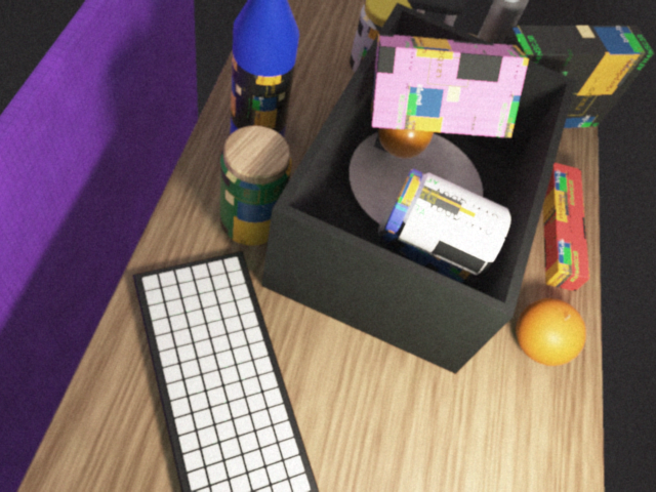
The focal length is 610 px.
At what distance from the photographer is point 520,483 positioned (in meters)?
0.68

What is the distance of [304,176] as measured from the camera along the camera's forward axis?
639 mm

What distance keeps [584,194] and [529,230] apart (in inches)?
12.98

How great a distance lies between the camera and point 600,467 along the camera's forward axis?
699 mm

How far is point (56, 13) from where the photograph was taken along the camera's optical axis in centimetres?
206.7

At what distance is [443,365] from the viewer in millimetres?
726

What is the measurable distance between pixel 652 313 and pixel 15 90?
205.3cm

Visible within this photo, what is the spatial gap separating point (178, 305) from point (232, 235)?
11.3 cm

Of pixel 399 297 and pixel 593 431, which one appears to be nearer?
pixel 399 297

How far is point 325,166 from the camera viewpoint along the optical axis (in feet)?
2.46

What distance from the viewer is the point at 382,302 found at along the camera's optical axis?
0.67 metres

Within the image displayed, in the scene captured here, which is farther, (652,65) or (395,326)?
(652,65)

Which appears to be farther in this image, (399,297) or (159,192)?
(159,192)

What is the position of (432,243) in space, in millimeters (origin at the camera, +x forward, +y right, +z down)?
(655, 113, -3)

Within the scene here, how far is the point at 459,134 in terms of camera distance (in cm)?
92.6

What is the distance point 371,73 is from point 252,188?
239 millimetres

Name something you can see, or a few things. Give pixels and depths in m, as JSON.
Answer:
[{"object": "keyboard", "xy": [220, 380], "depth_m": 0.671}, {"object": "box", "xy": [565, 230], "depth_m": 0.823}, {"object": "jar", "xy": [449, 221], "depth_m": 0.640}]

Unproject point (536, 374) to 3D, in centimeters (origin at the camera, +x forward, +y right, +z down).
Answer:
(74.8, 26.1, 16.1)
